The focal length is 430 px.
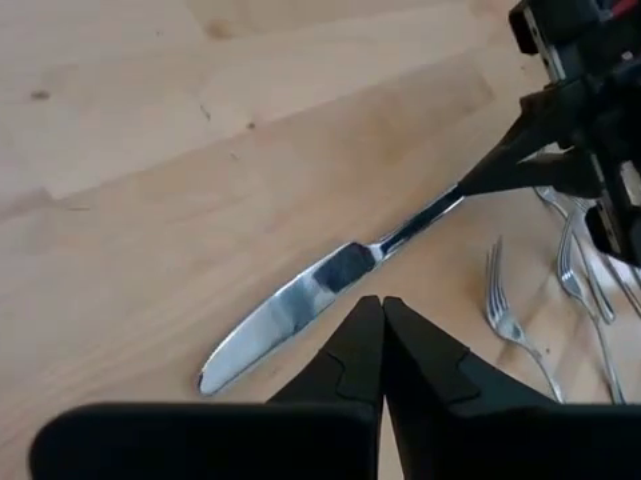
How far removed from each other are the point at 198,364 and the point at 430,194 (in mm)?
182

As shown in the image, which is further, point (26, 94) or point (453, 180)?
point (453, 180)

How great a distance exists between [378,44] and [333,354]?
0.890 feet

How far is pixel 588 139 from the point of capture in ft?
0.84

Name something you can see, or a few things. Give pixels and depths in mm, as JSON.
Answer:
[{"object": "knife blade", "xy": [295, 314], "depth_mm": 195}]

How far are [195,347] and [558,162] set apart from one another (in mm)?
244

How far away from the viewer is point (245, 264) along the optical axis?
0.19 m

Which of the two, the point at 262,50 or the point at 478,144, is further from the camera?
the point at 478,144

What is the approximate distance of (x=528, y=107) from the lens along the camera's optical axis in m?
0.28

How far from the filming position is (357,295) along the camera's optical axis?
21.9cm

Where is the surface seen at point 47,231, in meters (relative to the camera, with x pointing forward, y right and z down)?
(0.149, -0.092, -0.003)

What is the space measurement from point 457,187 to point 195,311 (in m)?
0.20

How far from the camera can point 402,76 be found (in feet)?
0.99

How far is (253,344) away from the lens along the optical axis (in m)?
0.18

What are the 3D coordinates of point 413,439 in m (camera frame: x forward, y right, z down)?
(0.074, 0.016, 0.035)

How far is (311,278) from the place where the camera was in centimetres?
20.6

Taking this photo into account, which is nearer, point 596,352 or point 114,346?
point 114,346

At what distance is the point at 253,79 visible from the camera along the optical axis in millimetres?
220
